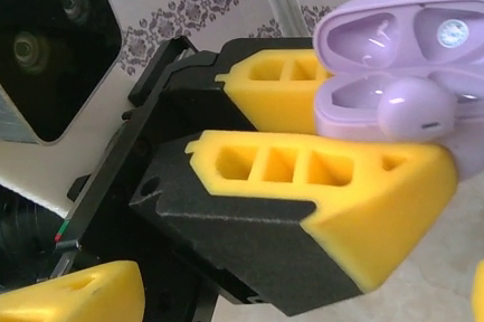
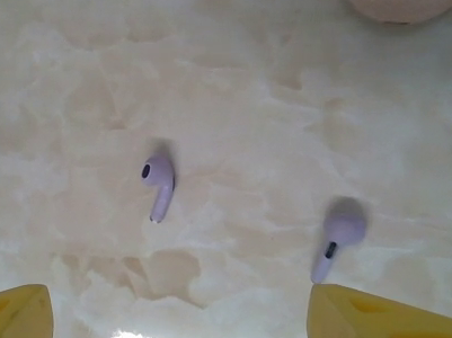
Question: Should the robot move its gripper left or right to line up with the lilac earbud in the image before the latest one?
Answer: right

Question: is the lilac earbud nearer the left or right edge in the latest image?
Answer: left

